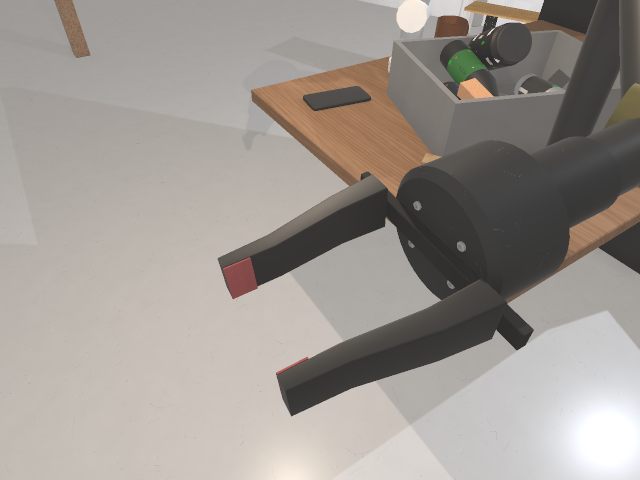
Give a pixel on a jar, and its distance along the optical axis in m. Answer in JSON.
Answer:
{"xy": [502, 45], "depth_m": 0.846}

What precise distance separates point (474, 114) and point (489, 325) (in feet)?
2.065

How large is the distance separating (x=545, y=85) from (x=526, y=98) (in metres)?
0.159

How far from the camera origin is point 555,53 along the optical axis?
1006 millimetres

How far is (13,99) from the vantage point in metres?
2.322

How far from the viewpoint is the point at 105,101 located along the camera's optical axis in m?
2.322

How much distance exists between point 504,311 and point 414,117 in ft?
2.466

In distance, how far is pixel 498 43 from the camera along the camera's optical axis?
0.844 meters

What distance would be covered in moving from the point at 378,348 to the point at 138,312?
1.288m

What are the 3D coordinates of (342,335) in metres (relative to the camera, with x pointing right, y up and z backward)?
(0.065, -0.277, -1.270)

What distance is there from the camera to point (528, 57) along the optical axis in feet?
3.334

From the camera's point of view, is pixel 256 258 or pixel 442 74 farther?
pixel 442 74

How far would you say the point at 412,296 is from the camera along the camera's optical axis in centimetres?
138.1

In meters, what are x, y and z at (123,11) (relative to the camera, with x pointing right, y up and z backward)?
(-1.548, 1.801, -3.455)

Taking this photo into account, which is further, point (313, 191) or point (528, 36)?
point (313, 191)

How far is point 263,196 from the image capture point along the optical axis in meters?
1.744

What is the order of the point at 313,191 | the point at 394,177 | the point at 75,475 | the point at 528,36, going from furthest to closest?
the point at 313,191, the point at 75,475, the point at 528,36, the point at 394,177

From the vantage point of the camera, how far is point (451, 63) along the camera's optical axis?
89.9 centimetres
